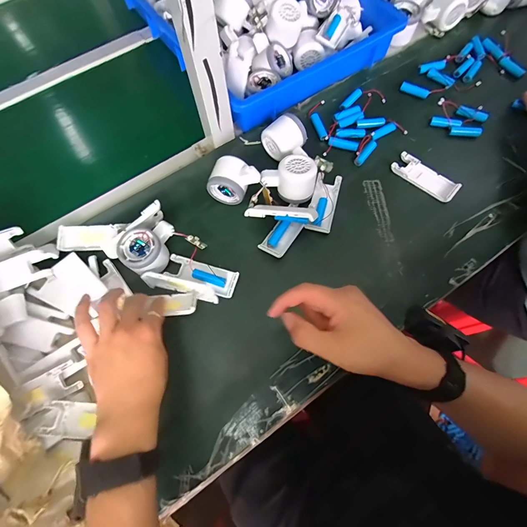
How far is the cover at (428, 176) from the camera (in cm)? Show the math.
Edges: (393, 162), (453, 197)
Physical size ≈ 11.1 cm
Size in pixels = √((453 - 393)² + (197 - 162)²) = 69 px
Focal length ≈ 300 px
Distance = focal length × physical size / size in pixels = 300 × 11.1 / 69 = 48.3 cm
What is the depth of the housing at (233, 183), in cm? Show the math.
Edges: (241, 159), (220, 202)
Physical size ≈ 7.3 cm
Size in pixels = √((241 - 220)² + (202 - 159)²) = 48 px
Distance = focal length × physical size / size in pixels = 300 × 7.3 / 48 = 45.6 cm
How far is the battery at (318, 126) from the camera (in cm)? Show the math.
Edges: (312, 112), (326, 140)
Physical size ≈ 5.4 cm
Size in pixels = √((326 - 312)² + (140 - 112)²) = 31 px
Distance = focal length × physical size / size in pixels = 300 × 5.4 / 31 = 52.3 cm
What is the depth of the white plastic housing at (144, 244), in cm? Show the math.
Edges: (115, 249), (168, 249)
Physical size ≈ 7.5 cm
Size in pixels = 168 - 115 = 53 px
Distance = focal length × physical size / size in pixels = 300 × 7.5 / 53 = 42.5 cm
